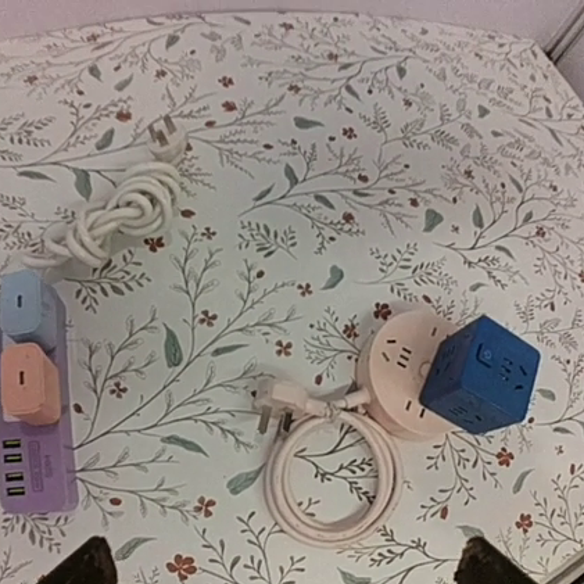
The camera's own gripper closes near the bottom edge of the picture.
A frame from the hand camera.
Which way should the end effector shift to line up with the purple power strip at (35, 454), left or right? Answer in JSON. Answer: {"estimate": "left"}
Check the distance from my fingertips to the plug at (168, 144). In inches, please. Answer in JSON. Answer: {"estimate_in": 13.7}
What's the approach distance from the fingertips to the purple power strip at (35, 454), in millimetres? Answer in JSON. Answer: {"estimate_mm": 147}
